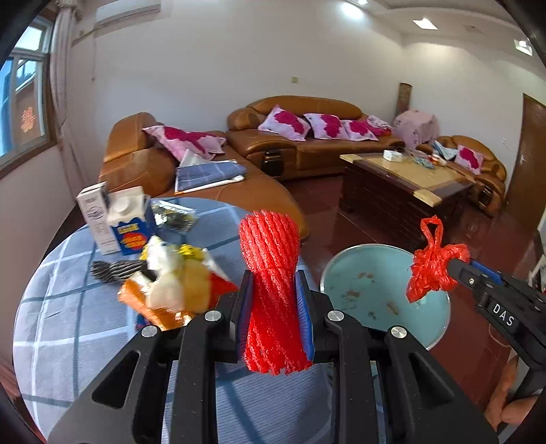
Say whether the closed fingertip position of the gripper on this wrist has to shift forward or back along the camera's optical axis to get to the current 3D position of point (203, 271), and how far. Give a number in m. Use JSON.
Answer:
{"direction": "forward", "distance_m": 0.076}

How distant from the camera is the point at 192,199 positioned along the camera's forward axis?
1.523 ft

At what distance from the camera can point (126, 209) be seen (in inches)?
11.04

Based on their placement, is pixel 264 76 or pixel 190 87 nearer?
pixel 190 87

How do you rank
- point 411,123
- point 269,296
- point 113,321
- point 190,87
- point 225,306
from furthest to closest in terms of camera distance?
point 411,123 → point 190,87 → point 113,321 → point 269,296 → point 225,306

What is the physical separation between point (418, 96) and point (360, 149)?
271.7 centimetres

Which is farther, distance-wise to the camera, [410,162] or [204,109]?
[204,109]

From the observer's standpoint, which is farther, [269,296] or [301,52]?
[301,52]

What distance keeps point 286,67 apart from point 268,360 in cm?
306.0

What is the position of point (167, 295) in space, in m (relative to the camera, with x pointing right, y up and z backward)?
(-0.092, -0.061, -0.158)

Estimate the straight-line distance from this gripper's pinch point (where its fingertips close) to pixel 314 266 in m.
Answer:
1.074

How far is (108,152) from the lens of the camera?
0.959m

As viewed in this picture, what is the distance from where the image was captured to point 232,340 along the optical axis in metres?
0.068

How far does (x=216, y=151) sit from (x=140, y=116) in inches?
28.11

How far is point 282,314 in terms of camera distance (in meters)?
0.104

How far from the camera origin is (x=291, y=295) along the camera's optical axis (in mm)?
112

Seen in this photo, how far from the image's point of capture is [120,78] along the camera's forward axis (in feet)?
4.780

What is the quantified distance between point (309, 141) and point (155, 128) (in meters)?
1.466

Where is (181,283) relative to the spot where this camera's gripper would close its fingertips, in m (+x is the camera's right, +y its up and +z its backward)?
(-0.083, -0.019, -0.043)

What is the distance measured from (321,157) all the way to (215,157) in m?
1.025

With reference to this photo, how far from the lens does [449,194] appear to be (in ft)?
3.207

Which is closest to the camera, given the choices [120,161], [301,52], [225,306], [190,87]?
[225,306]

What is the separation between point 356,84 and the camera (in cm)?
275.1

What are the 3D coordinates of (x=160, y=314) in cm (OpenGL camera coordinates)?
(-10.5, -8.3, -16.4)

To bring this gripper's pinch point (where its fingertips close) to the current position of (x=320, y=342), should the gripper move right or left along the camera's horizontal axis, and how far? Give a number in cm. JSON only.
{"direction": "right", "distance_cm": 1.7}

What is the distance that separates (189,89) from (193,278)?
8.361 feet

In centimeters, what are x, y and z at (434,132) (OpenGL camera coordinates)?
(299.2, 170.7, -277.6)
